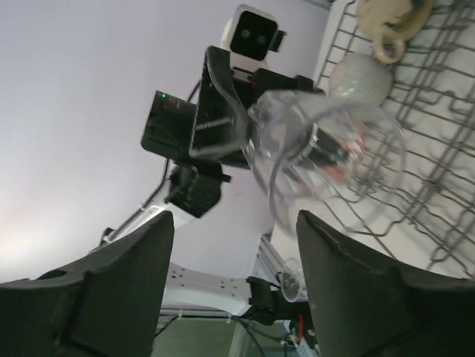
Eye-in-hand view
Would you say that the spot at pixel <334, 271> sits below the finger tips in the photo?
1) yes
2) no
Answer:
1
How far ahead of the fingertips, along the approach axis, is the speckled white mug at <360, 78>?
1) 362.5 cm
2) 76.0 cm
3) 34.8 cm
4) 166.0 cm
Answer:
3
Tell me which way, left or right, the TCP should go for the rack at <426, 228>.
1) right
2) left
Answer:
1
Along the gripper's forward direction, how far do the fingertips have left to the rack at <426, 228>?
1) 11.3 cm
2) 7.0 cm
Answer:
1
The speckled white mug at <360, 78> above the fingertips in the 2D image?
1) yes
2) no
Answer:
1
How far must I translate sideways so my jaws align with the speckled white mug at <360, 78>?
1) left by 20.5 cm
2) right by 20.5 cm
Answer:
2
